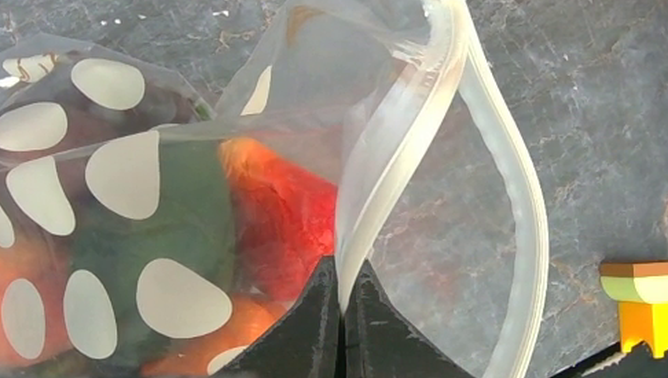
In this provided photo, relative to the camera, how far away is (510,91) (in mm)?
423

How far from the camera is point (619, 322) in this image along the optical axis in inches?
17.30

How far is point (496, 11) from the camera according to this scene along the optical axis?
0.427 m

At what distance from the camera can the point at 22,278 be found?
21.2cm

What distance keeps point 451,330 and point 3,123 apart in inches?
11.13

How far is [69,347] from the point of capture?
205mm

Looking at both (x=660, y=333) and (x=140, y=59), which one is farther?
(x=660, y=333)

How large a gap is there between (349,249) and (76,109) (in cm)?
14.9

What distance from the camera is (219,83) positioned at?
0.346 meters

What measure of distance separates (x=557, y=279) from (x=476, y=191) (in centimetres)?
9.1

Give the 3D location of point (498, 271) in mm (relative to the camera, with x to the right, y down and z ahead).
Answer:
(113, 57, 403)

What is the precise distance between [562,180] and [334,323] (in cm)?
37.3

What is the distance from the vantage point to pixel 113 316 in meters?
0.201

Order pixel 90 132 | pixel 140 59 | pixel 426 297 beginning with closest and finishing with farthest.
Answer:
pixel 90 132 < pixel 140 59 < pixel 426 297

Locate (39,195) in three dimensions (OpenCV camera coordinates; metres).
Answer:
(-0.102, 0.002, 0.208)

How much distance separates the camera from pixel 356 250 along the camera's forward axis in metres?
0.135

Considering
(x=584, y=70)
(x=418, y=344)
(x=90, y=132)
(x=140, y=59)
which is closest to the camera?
(x=418, y=344)

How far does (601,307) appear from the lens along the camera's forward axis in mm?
434

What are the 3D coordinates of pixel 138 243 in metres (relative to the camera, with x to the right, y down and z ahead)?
(-0.066, 0.019, 0.201)

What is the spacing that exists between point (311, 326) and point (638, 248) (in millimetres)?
431

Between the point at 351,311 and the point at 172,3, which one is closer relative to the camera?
the point at 351,311

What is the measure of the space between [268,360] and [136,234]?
0.131 metres

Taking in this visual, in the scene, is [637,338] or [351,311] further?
[637,338]
